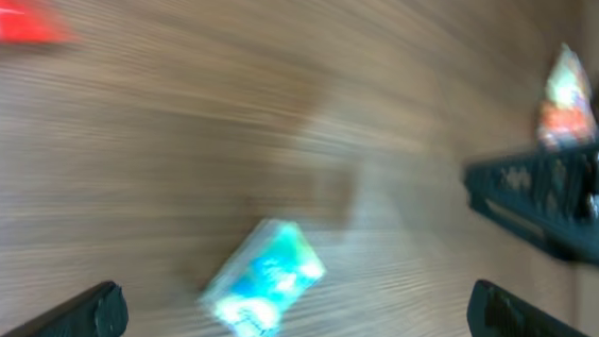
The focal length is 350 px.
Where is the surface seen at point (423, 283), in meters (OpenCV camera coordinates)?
(0.136, 0.126, 0.374)

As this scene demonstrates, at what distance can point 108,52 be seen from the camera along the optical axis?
7.55 inches

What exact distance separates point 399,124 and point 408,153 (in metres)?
0.032

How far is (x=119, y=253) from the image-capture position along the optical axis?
19.3 centimetres

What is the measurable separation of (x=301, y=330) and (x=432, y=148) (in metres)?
0.240

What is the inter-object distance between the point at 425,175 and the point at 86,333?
0.354m

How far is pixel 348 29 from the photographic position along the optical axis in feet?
1.008

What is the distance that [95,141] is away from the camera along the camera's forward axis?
18.7 centimetres

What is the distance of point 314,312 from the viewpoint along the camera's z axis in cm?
28.0

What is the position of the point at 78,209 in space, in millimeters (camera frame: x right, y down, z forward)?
(-118, 22, 181)

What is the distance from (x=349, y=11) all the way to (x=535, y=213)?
0.222 m

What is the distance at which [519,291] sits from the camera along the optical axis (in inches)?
21.01

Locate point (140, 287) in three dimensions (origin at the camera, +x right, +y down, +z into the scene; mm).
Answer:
(-94, 70, 200)

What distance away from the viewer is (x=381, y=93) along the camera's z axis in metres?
0.333

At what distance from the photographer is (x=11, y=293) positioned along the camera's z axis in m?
0.164

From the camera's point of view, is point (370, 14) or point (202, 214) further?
point (370, 14)

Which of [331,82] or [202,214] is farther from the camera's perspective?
[331,82]

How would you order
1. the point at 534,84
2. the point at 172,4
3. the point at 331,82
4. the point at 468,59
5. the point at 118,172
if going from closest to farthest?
the point at 118,172
the point at 172,4
the point at 331,82
the point at 468,59
the point at 534,84

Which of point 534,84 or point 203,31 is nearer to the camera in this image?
point 203,31

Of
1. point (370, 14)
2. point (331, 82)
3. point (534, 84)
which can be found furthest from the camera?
point (534, 84)

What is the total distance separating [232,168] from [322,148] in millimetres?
84

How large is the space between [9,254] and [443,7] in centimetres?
45.1

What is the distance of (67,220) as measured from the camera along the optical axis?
7.02 inches
